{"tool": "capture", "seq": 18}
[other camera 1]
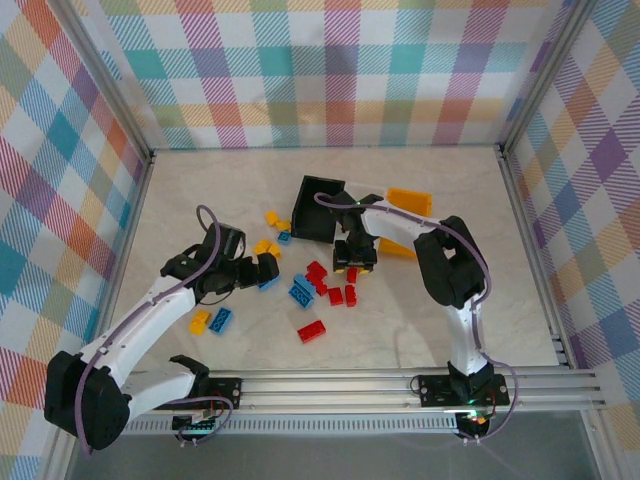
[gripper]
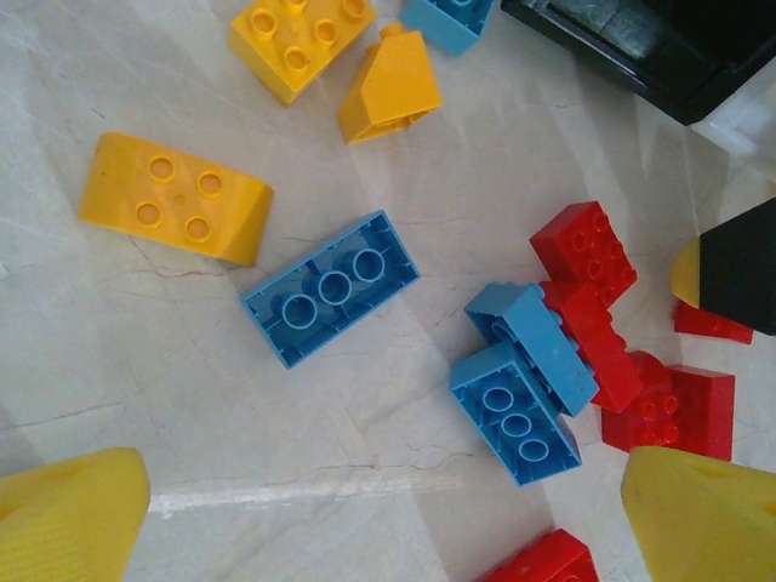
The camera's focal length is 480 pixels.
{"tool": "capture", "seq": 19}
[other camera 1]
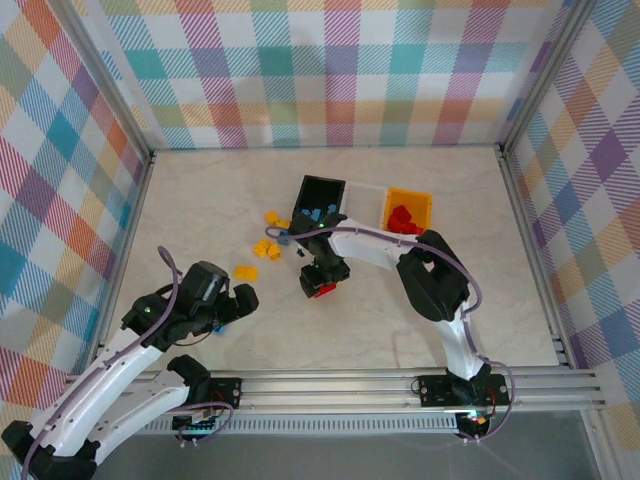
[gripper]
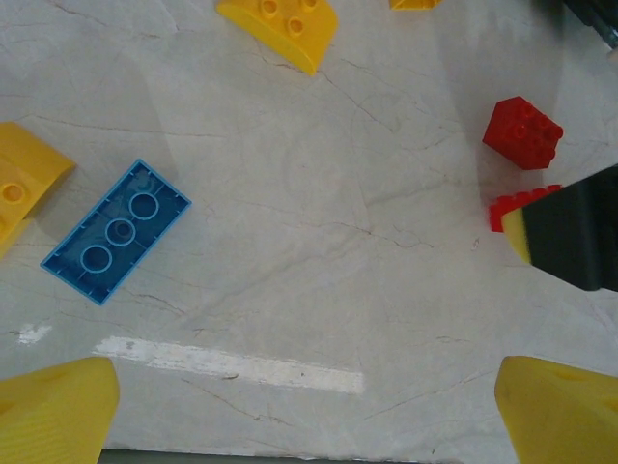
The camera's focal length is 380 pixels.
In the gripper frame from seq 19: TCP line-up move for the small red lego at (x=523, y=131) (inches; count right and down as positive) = [5.9, -0.9]
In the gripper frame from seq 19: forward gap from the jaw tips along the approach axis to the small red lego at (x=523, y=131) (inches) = 7.5
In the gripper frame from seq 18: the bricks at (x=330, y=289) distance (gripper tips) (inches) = 4.1
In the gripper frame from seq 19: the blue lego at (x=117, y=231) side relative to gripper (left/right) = left
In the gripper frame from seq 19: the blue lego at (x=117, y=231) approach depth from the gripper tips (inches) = 3.6
